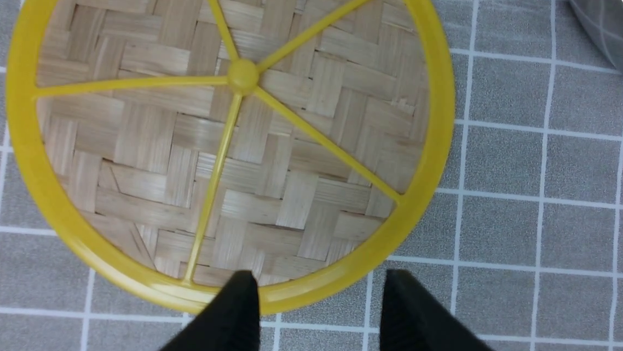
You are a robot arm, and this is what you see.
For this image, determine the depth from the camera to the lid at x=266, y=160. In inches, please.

It's about 9.0 inches away.

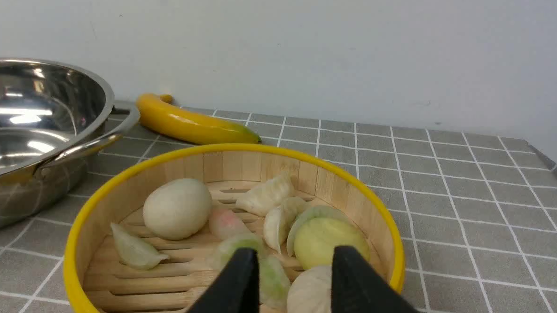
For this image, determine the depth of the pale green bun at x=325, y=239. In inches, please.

It's about 11.2 inches away.

